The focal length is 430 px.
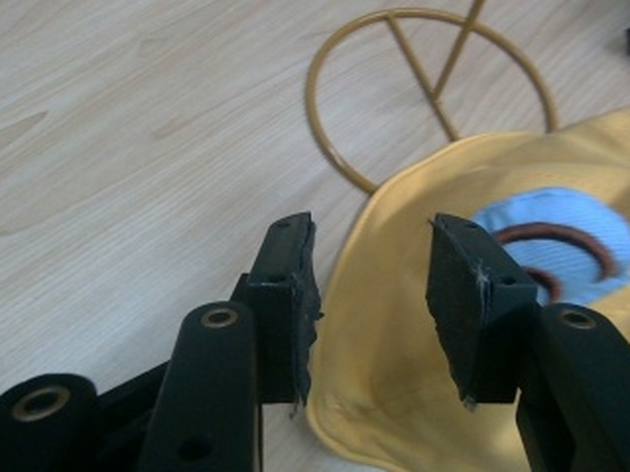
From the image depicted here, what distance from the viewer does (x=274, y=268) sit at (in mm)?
82

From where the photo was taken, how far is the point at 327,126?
0.841 ft

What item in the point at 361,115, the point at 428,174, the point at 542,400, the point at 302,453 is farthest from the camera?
the point at 361,115

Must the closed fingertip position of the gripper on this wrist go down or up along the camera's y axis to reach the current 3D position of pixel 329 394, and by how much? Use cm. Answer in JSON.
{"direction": "down", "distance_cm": 5.8}

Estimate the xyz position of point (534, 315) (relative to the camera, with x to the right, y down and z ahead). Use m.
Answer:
(0.037, 0.014, 0.071)

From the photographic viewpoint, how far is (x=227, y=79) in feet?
0.871

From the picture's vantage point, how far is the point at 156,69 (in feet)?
0.870

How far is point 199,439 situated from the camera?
50 mm

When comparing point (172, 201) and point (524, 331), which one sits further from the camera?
point (172, 201)

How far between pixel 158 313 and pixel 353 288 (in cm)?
9.5

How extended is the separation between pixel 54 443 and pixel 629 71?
0.375 metres

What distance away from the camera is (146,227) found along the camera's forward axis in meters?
0.225

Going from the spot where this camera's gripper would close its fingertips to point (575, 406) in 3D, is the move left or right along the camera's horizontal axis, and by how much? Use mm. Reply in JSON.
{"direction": "right", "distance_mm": 20}

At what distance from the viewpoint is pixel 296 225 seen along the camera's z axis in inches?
4.16

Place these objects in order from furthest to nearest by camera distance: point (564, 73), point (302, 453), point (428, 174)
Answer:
1. point (564, 73)
2. point (428, 174)
3. point (302, 453)

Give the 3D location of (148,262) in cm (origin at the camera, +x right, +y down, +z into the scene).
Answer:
(-8.3, 1.3, 21.8)

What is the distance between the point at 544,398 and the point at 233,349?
50 millimetres

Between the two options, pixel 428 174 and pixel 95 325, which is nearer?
pixel 95 325

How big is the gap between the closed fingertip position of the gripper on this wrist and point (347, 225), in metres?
0.120

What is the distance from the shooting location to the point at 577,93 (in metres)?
0.279

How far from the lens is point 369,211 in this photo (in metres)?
0.227

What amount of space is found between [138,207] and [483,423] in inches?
7.51

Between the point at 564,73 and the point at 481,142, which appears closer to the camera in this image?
the point at 481,142

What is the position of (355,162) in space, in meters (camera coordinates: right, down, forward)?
(0.024, -0.043, 0.248)

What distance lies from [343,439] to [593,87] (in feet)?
0.916

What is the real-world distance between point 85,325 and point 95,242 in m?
0.042

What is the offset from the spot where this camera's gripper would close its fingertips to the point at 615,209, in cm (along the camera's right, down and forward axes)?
(8.1, -1.6, 1.8)
